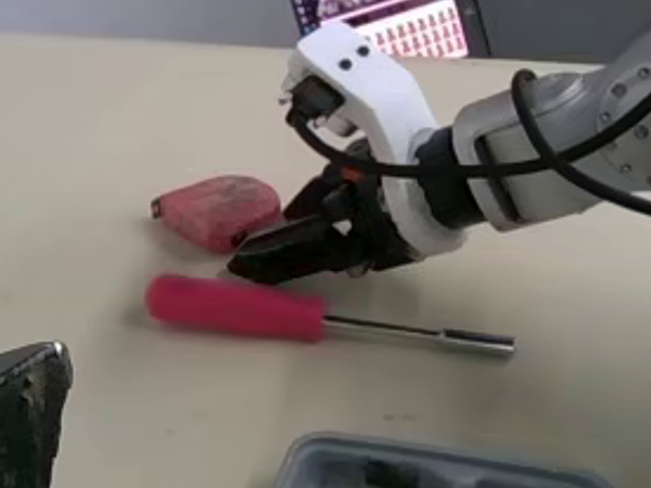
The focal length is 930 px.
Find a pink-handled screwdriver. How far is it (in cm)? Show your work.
Location: (201, 302)
Opposite edges: (146, 296), (516, 345)
Apparent size = sqrt((516 - 146)**2 + (345 - 296)**2) = 373 px
Physical size ~ 17.1 cm
Depth = focal length * physical size / apparent size = 930 * 17.1 / 373 = 42.6 cm
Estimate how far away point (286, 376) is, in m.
0.403
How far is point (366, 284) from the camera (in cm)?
46.1
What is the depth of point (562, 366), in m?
0.399
